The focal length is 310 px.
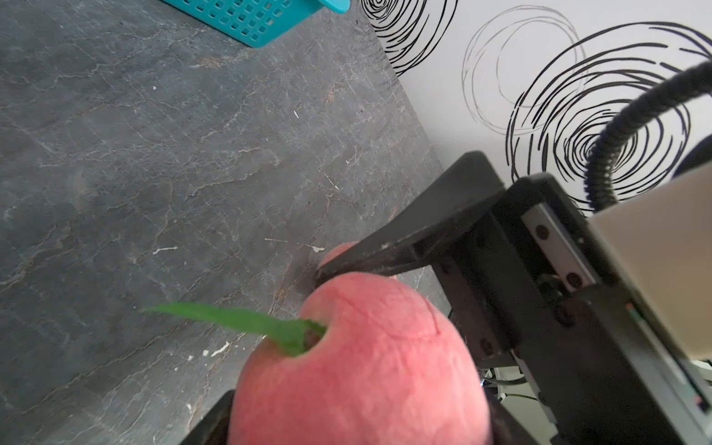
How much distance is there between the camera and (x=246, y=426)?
0.068 m

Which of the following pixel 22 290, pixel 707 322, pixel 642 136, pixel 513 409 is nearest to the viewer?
pixel 707 322

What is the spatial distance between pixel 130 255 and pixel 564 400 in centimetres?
23.9

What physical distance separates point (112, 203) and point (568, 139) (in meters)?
0.667

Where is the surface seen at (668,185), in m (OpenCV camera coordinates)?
(0.092, -0.010, 0.090)

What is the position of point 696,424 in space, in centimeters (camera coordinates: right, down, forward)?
(9.7, 5.4, 8.6)

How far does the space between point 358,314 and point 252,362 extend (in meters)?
0.032

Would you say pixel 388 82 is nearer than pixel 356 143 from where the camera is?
No

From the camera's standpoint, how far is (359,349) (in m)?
0.071

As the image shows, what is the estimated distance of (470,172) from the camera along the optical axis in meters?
0.116

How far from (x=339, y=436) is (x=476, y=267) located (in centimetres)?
11.0

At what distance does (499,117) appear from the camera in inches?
23.76

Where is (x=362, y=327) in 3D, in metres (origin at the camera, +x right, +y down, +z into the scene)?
(0.002, 0.024, 0.075)

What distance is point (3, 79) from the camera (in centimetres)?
17.6

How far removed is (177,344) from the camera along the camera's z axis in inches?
7.58

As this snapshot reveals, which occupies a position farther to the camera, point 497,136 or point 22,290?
point 497,136

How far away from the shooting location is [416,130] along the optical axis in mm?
598

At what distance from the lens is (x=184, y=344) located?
19.6 cm

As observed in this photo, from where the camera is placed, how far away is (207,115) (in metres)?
0.266

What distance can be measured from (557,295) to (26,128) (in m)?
0.284

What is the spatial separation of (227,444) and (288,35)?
42.5 cm

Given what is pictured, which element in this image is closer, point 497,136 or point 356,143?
point 356,143

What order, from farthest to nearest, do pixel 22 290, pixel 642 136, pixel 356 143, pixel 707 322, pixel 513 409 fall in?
pixel 642 136, pixel 513 409, pixel 356 143, pixel 22 290, pixel 707 322
